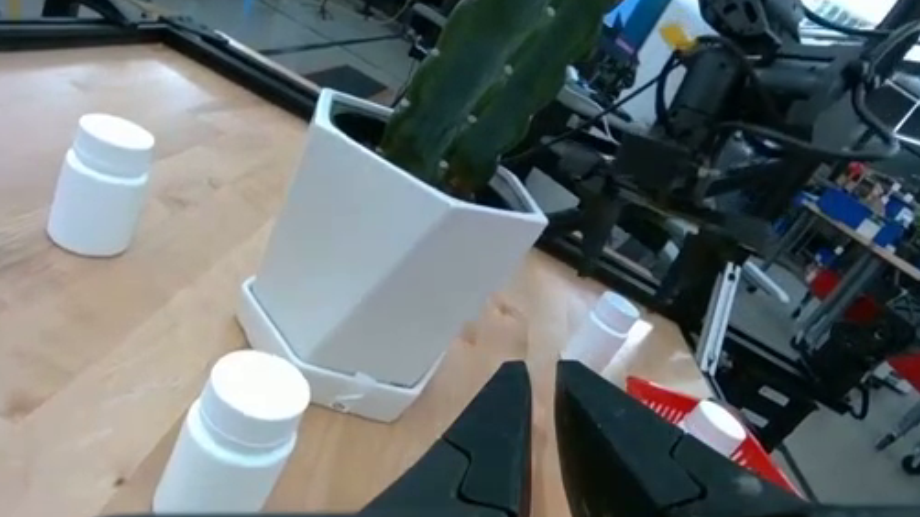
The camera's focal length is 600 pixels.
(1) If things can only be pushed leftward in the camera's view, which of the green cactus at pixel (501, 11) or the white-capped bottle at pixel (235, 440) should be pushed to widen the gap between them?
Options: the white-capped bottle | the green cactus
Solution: the white-capped bottle
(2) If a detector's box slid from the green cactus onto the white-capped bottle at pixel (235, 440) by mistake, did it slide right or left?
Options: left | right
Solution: left
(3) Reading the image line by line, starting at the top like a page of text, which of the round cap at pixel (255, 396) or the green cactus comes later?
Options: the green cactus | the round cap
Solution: the round cap
